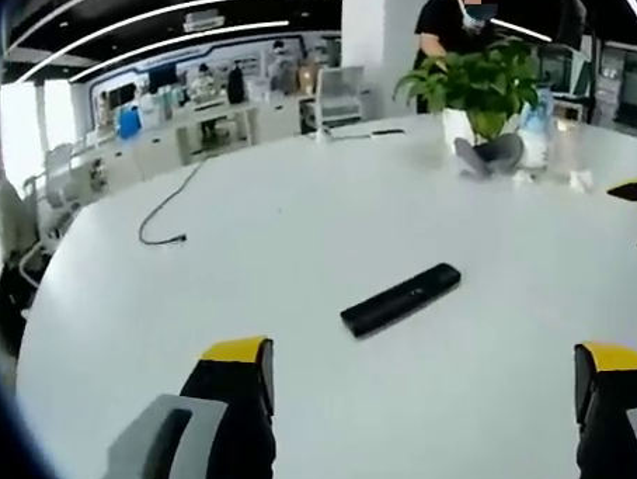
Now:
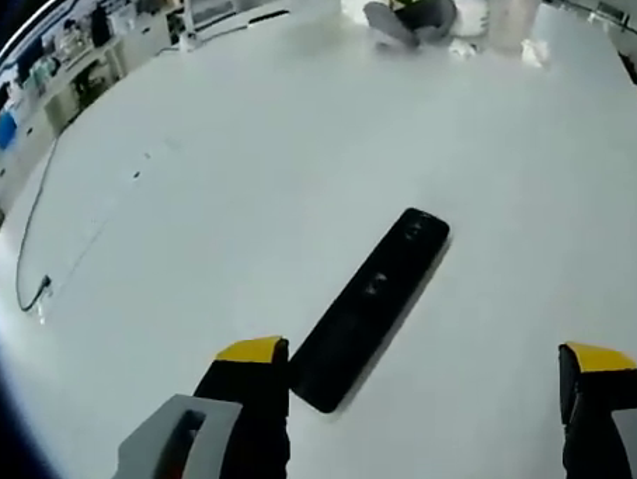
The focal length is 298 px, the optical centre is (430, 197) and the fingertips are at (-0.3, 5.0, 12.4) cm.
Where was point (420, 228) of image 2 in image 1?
[447, 274]
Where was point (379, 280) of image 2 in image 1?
[416, 292]
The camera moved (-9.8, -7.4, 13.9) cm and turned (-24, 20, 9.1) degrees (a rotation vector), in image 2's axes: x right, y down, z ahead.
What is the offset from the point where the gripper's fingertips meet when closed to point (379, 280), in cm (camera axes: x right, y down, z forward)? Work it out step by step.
Same point in image 1: (416, 292)
Lens distortion: small
With the camera's turn undone = (416, 292) rotated by (24, -20, -9.1) degrees = (314, 175)
Parallax in y = 175 - 280 = -105 px
Pixels from centre = 175 - 197 = -22 px
Depth = (focal length * move down - pixels from centre * move ahead) / parallax = (298 * (-7.4) - (-22) * 13.9) / (-105) = (-2205.2 - (-305.8)) / (-105) = -1899.4 / (-105) = 18.1 cm
Right of the camera ≈ -3.2 cm
Down from the camera ≈ 5.2 cm
Offset = (right, down, depth) - fingertips = (-3.2, 5.2, 18.1) - (-0.3, 5.0, 12.4) = (-2.9, 0.2, 5.7) cm
Between the fingers? no
